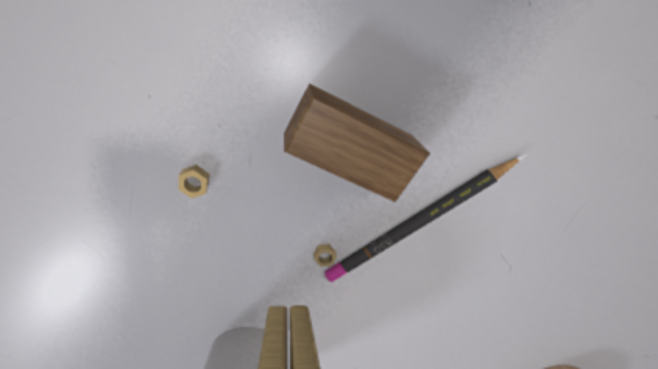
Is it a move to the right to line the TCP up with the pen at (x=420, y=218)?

yes

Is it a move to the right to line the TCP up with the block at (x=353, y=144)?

yes

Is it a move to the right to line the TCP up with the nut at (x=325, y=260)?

yes

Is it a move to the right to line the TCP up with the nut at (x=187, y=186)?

no

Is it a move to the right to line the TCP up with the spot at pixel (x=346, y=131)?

yes

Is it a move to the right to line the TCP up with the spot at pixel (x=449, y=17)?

yes

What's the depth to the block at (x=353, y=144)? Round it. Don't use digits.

seven inches

